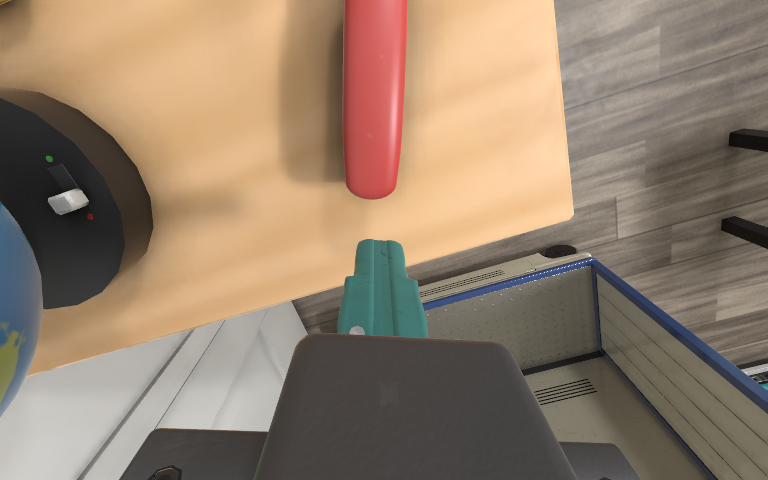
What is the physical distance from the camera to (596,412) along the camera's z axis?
36.19 inches

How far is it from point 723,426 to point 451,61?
0.859 meters

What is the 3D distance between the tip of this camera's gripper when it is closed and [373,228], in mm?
120

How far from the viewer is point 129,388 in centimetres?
50.6

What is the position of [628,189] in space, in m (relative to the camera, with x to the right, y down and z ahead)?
(0.749, -0.155, 1.053)

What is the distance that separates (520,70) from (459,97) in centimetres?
4.5

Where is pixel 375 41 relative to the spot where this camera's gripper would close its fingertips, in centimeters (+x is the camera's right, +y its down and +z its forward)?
(-0.2, -11.5, 1.7)

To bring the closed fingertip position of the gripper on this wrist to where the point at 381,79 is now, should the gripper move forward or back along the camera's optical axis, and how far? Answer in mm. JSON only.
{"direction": "forward", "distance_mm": 22}

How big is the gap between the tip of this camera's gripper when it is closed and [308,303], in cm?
107.3

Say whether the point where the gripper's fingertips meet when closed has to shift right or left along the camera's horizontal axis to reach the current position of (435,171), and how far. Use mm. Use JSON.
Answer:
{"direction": "right", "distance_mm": 43}

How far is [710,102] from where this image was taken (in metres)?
0.958

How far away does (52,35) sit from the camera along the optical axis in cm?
22.6

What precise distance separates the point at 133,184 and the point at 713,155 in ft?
4.609

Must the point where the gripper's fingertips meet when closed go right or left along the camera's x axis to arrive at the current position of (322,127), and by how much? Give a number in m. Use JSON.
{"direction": "left", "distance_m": 0.043}

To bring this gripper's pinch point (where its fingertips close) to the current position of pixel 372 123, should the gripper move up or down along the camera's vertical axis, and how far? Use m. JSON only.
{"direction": "up", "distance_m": 0.075}

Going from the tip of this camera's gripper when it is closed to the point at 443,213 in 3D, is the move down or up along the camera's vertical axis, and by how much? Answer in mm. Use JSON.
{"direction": "up", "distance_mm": 29}

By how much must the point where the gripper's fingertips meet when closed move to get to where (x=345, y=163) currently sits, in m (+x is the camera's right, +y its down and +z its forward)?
(-0.021, -0.054, 0.042)

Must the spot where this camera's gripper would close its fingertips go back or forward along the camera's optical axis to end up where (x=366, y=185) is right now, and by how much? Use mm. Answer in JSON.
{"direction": "forward", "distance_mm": 44}

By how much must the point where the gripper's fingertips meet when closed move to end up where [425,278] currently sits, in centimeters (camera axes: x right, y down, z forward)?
(14.2, 12.2, 99.2)

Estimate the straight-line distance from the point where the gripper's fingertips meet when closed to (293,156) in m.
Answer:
0.135
